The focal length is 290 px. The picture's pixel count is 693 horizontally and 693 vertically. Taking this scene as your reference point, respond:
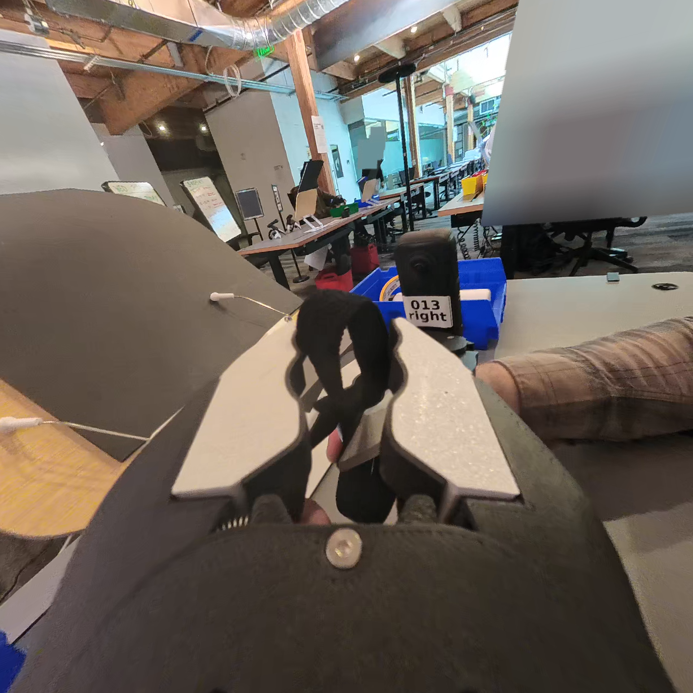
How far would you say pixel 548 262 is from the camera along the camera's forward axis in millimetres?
2466

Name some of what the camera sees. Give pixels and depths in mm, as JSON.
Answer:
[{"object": "strap", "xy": [337, 356], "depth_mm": 112}]

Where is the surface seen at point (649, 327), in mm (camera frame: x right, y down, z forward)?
(306, -19, 294)

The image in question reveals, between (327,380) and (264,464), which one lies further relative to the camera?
(327,380)

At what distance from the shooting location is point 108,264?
30.7 centimetres

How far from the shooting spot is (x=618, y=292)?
0.58m

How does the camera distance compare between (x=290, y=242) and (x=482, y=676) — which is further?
(x=290, y=242)

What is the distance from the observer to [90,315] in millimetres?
260

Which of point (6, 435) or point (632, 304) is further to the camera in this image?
point (632, 304)

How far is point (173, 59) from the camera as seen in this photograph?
13.844 feet

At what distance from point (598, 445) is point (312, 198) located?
2860mm

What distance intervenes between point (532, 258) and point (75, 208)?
296.5cm

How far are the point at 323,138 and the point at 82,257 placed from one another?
482.9 cm

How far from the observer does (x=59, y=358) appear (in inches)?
8.85

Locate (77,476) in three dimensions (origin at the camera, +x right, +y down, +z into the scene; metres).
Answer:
(-0.177, 0.085, 0.191)

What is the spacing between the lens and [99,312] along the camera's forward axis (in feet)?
0.87

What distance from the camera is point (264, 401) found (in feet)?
0.27
